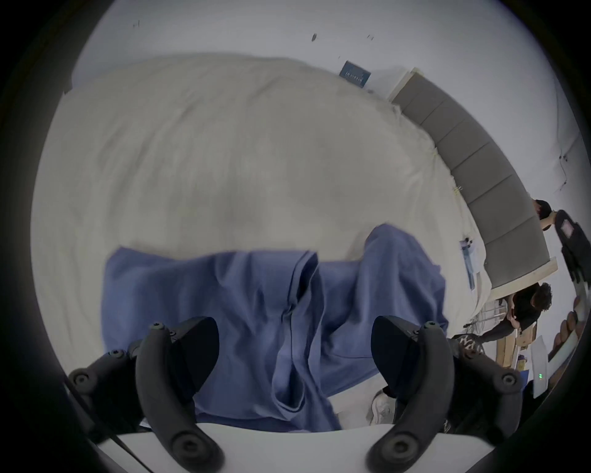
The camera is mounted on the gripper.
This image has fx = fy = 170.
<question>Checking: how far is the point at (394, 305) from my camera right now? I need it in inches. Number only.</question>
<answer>6.8</answer>
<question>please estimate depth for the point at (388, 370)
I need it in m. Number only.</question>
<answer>0.063</answer>
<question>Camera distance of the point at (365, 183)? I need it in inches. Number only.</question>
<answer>11.0</answer>
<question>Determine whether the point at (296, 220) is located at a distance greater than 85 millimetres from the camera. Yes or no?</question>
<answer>Yes</answer>
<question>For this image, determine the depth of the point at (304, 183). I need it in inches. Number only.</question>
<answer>9.1</answer>
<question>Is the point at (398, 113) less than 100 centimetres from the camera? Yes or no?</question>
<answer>Yes</answer>
